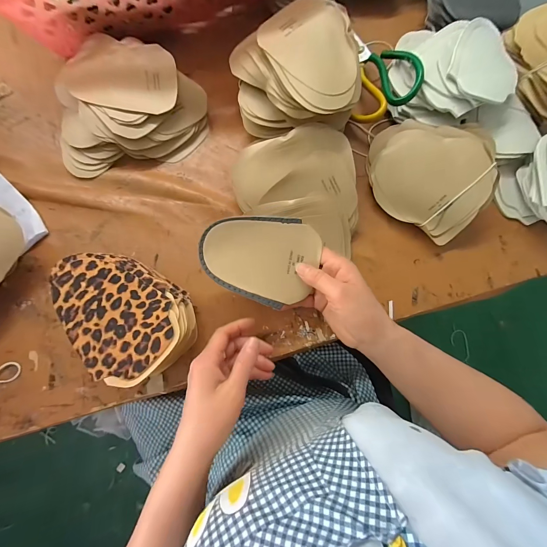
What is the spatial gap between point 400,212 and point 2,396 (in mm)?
555

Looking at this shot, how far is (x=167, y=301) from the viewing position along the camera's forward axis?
302 mm

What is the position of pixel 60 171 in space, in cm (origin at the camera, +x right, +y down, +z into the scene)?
(-28.7, -13.7, 38.3)

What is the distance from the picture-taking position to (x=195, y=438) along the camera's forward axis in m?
0.260

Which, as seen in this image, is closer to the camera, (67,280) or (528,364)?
(67,280)

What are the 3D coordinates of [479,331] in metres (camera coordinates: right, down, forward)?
(0.791, 0.223, 1.088)

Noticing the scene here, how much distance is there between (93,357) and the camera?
0.288 metres

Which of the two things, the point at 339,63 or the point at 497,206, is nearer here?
the point at 339,63

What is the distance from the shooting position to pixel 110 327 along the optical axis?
0.291m

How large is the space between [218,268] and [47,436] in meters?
1.055

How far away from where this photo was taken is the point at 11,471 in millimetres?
902

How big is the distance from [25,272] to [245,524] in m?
0.380

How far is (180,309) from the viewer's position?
0.308m

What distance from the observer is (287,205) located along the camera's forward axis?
1.183 feet

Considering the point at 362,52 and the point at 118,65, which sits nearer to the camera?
the point at 118,65

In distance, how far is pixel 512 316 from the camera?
1095 millimetres

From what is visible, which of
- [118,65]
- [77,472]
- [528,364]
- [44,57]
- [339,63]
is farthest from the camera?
[528,364]

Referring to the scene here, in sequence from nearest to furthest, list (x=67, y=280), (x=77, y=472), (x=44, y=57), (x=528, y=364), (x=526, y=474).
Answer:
1. (x=526, y=474)
2. (x=67, y=280)
3. (x=44, y=57)
4. (x=77, y=472)
5. (x=528, y=364)

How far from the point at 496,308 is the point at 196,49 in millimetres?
1282

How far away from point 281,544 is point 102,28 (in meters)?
0.575

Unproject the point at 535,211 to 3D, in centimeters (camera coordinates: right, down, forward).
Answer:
(36.4, -8.6, 39.4)

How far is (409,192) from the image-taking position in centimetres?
38.8

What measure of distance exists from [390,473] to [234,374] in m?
0.156
